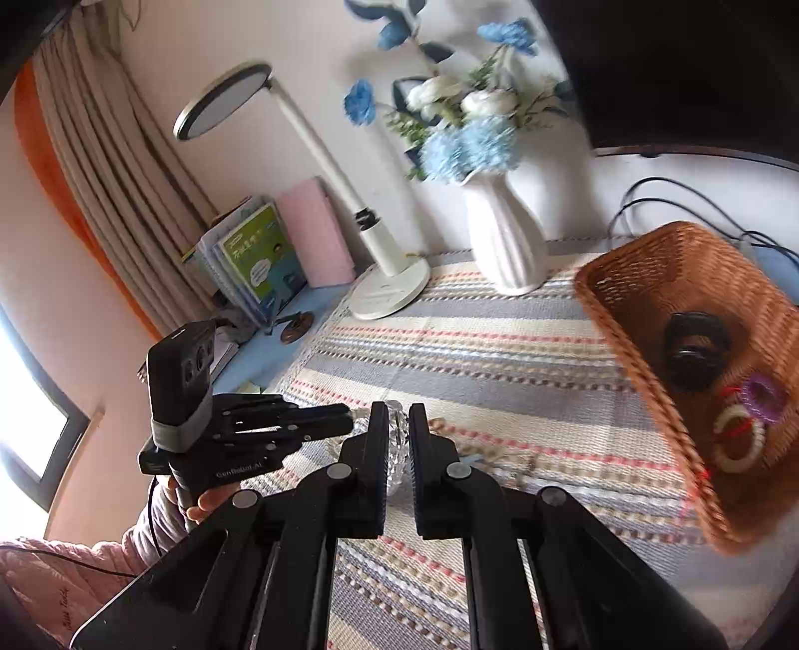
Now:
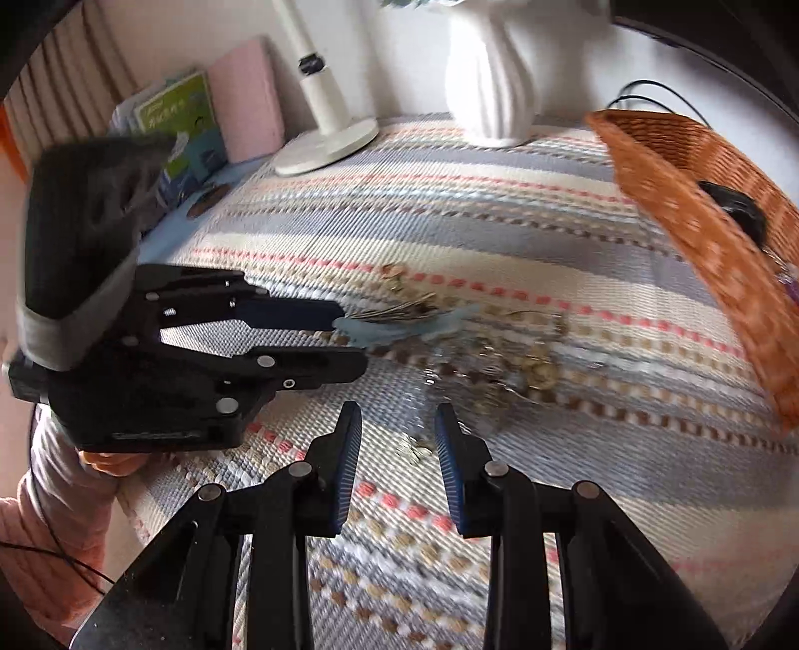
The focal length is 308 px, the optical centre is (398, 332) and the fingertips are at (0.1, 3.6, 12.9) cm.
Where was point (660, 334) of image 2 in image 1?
[603, 466]
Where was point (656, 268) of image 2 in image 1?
[618, 409]
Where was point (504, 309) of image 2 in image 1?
[499, 453]
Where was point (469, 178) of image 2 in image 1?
[493, 336]
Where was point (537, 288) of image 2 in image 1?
[523, 437]
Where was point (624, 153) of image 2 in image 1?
[596, 312]
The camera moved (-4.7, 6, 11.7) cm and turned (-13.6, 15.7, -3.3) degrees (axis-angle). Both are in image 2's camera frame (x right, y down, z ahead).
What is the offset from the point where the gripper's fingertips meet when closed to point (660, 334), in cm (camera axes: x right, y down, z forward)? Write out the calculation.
Match in image 1: (603, 466)
Lens distortion: too large to triangulate
Depth ≈ 12.5 cm
Right of the camera ≈ 14.7 cm
Down from the camera ≈ 0.1 cm
From the fingertips = (right, down, depth) - fingertips = (14.7, 0.1, 12.5) - (0.1, 3.6, 12.9) = (14.6, -3.5, -0.4) cm
Between the fingers? no
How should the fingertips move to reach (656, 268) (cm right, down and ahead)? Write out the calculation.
Match in image 1: (618, 409)
Lens distortion: too large to triangulate
Depth ≈ 14.7 cm
Right of the camera ≈ 17.2 cm
Down from the camera ≈ -4.3 cm
From the fingertips = (right, down, depth) - fingertips = (17.2, -4.3, 14.7) - (0.1, 3.6, 12.9) = (17.1, -7.9, 1.8) cm
Between the fingers? no
